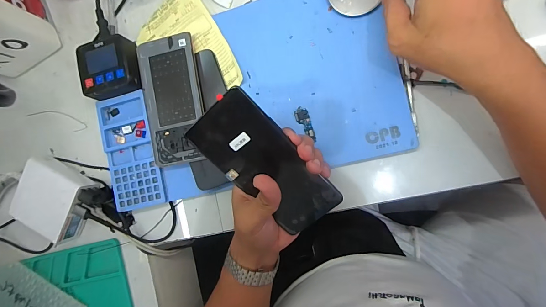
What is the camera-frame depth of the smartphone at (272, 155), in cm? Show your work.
Edge pixels: (209, 108), (319, 218)
True size across the line of sight ≈ 15.7 cm
Apparent size = sqrt((319 - 209)^2 + (218 - 108)^2) = 156 px
Focal length ≈ 290 px
Distance = focal length * true size / apparent size = 290 * 15.7 / 156 = 29.2 cm
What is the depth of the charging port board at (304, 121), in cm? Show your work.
Edge pixels: (302, 107), (314, 142)
True size across the line of sight ≈ 4.4 cm
Apparent size = sqrt((314 - 302)^2 + (142 - 107)^2) = 37 px
Distance = focal length * true size / apparent size = 290 * 4.4 / 37 = 34.5 cm
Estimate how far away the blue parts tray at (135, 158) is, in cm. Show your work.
Edge pixels: (117, 97), (143, 208)
True size across the line of sight ≈ 15.0 cm
Apparent size = sqrt((143 - 117)^2 + (208 - 97)^2) = 114 px
Distance = focal length * true size / apparent size = 290 * 15.0 / 114 = 38.2 cm
